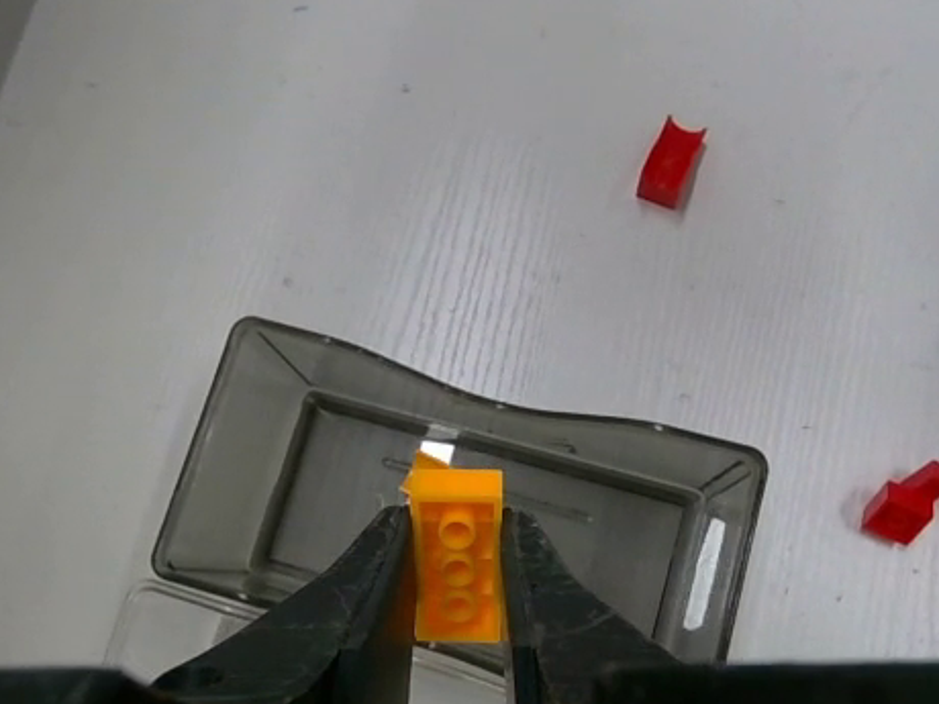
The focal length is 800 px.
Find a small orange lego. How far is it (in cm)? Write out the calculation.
Position in the image: (456, 505)
Edge pixels: (452, 469), (454, 641)
Size in pixels = √((454 − 452)² + (641 − 469)²) = 172 px
Real size ≈ 3.0 cm
Depth = focal length × real size / size in pixels = 800 × 3.0 / 172 = 14.0 cm
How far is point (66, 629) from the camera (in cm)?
28.7
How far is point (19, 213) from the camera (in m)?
0.32
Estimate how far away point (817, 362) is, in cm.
29.0
